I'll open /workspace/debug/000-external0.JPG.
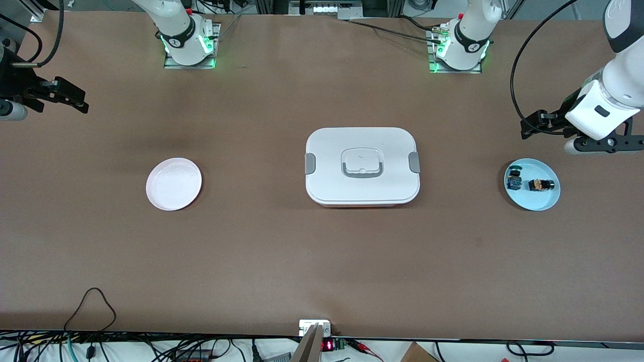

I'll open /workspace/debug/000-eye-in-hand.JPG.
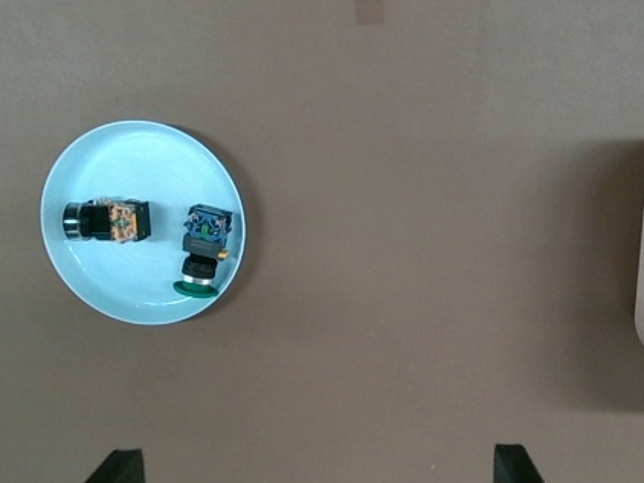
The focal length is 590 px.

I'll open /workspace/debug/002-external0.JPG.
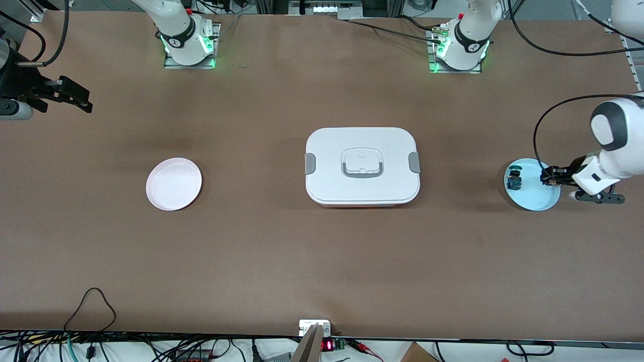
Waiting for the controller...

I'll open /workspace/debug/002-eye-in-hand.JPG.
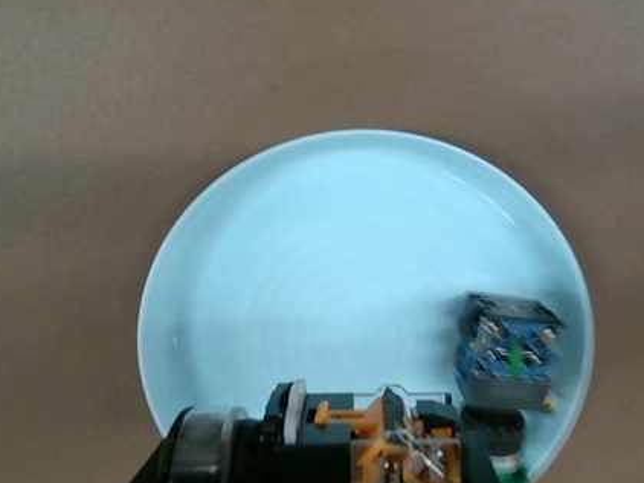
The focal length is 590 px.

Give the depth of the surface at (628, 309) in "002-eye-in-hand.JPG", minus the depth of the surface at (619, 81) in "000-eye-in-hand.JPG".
-232 mm
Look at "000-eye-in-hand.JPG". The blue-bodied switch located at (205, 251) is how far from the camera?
520 mm
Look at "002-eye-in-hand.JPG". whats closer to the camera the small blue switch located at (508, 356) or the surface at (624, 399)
The small blue switch located at (508, 356)
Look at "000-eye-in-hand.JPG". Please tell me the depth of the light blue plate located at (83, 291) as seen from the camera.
556 mm
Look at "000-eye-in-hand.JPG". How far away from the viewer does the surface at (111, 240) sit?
531 mm
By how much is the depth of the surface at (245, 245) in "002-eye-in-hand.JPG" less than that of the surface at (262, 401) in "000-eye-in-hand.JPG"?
330 mm
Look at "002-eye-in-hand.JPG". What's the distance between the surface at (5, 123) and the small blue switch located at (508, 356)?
220 mm
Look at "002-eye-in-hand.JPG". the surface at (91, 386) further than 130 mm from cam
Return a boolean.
True
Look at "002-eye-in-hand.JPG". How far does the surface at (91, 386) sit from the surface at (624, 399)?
241 mm
